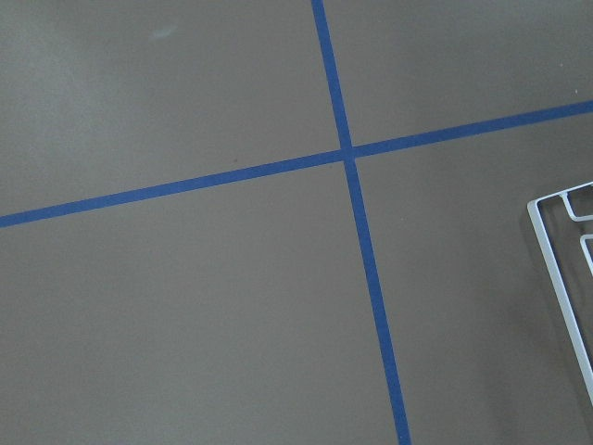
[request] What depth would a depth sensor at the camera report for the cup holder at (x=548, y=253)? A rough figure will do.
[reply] ~35 cm
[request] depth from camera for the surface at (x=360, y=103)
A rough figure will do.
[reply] ~38 cm
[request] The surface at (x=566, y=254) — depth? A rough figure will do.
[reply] ~35 cm
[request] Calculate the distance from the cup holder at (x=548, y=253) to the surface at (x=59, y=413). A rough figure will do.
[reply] ~44 cm
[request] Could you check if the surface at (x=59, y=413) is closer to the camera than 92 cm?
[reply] yes
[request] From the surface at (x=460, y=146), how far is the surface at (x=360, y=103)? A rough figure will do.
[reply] ~9 cm
